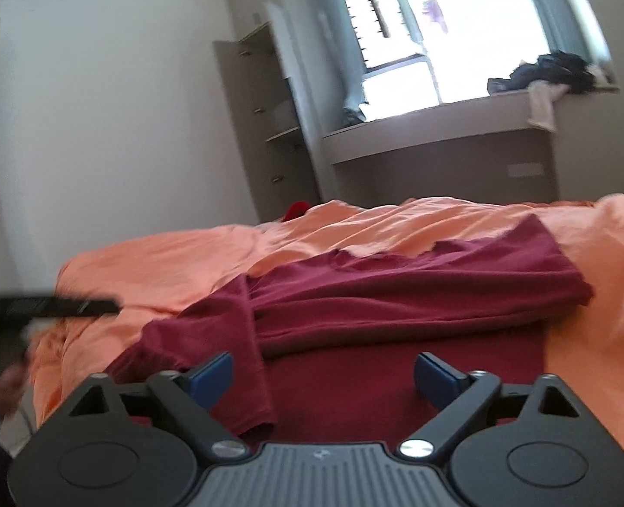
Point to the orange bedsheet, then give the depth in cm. [181, 254], 87cm
